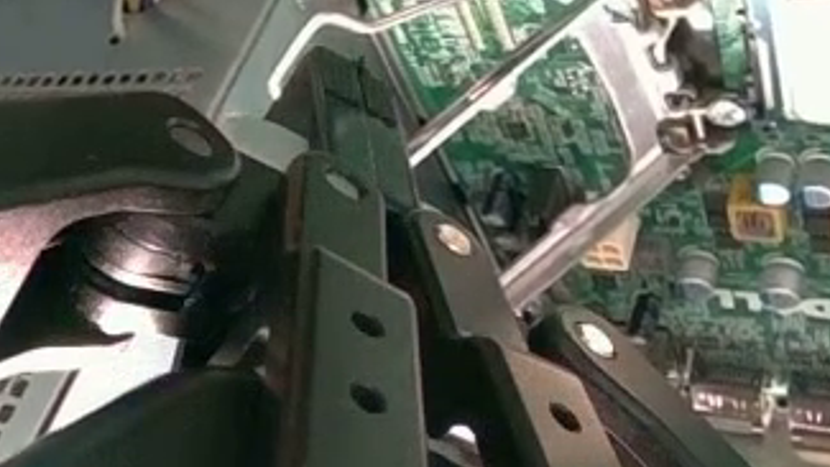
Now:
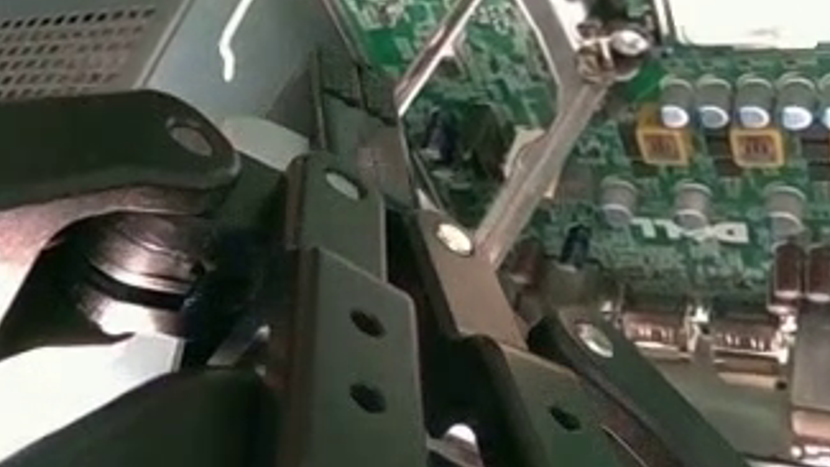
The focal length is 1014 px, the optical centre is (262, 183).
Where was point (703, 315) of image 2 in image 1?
[780, 388]
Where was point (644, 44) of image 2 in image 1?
[743, 116]
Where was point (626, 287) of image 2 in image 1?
[696, 355]
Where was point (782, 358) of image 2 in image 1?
out of view
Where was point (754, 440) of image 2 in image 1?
out of view
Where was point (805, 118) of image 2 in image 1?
out of view
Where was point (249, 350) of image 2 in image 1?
on the gripper
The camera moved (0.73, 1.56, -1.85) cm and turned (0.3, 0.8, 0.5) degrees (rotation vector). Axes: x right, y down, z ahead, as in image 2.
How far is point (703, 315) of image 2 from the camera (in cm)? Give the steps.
Match in image 1: (780, 388)
Lens distortion: small
Corrected for the turn = (780, 388) rotated by (-0.3, -0.8, -0.5) degrees = (765, 388)
Shift in y = 388 - 315 = 73 px
Pixels from centre = 388 - 183 = 205 px
Depth = (focal length * move down - pixels from centre * move ahead) / shift = (1014 * 1.56 - 205 * (-1.85)) / 73 = (1581.84 - (-379.25)) / 73 = 1961.09 / 73 = 26.9 cm
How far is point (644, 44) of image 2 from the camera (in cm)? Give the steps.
Match in image 1: (743, 116)
Lens distortion: small
Corrected for the turn = (743, 116) rotated by (-0.3, -0.8, -0.5) degrees = (725, 118)
Shift in x = 725 - 644 = 81 px
Pixels from centre = 725 - 262 = 463 px
Depth = (focal length * move right - pixels from centre * move ahead) / shift = (1014 * 0.73 - 463 * (-1.85)) / 81 = (740.22 - (-856.55)) / 81 = 1596.77 / 81 = 19.7 cm
